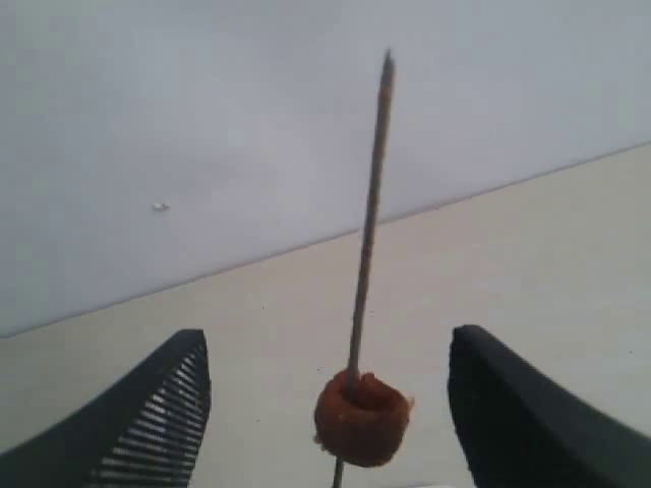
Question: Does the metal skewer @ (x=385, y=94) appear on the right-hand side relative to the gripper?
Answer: yes

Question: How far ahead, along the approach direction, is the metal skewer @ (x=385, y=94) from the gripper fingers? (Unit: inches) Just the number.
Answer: 11.3

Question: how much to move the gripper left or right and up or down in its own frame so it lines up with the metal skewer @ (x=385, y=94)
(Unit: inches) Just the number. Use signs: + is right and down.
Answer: [1.9, -1.3]

